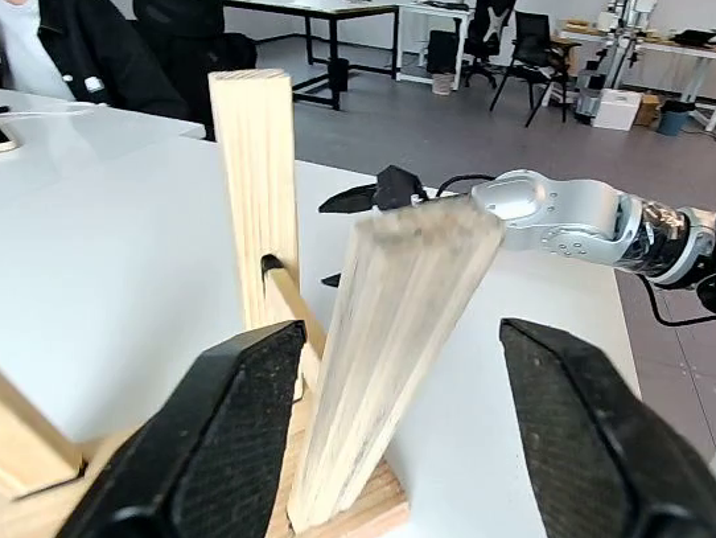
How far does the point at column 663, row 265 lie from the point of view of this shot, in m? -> 0.34 metres
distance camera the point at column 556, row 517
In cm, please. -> 6 centimetres
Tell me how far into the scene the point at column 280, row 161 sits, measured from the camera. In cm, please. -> 18 centimetres
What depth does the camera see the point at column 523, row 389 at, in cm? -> 8 centimetres
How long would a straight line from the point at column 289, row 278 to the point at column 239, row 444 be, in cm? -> 13 centimetres
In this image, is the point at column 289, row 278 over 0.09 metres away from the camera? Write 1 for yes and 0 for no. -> 1
